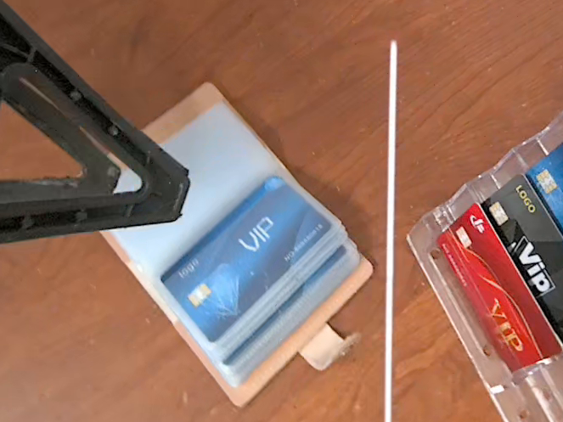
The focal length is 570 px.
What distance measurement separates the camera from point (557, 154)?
0.935 feet

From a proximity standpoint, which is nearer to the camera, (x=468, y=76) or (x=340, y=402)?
(x=340, y=402)

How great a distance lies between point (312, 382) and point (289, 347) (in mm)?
23

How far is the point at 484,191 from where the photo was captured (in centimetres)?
31.8

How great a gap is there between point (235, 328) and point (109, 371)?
0.078 meters

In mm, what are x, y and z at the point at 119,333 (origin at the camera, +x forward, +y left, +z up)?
(353, 87, -62)

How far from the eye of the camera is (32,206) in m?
0.181

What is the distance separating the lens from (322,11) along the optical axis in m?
0.408

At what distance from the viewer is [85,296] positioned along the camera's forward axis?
0.360 meters

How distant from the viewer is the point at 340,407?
1.093ft

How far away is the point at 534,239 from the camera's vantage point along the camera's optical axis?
0.298 m

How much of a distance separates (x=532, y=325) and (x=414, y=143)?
13.4 cm

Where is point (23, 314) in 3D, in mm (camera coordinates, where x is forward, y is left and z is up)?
(361, 139, -52)

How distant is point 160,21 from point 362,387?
267 millimetres

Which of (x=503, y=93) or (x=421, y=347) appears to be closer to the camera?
(x=421, y=347)

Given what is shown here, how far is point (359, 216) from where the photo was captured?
0.363m

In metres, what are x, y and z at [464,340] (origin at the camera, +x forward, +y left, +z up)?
(0.337, -0.111, -0.072)

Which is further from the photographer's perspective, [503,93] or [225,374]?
[503,93]

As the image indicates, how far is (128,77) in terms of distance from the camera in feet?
1.323

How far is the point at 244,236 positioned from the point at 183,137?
7.3 centimetres

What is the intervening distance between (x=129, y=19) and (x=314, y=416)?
27.7 centimetres
